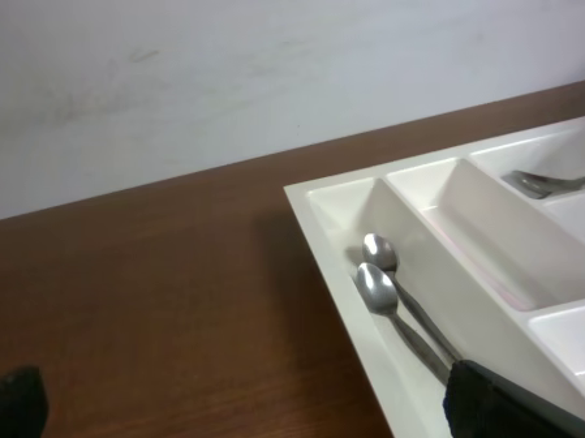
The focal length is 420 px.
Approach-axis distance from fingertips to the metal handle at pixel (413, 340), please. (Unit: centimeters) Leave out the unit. 16.5
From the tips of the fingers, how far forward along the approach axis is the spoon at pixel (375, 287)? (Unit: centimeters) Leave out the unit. 20.4
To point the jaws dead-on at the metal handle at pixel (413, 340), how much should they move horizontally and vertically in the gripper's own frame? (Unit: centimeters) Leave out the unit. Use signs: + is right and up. 11.7, -12.6
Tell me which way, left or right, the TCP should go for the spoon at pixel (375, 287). right
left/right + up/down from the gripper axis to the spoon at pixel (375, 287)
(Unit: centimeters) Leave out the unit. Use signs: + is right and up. 9.8, -10.6
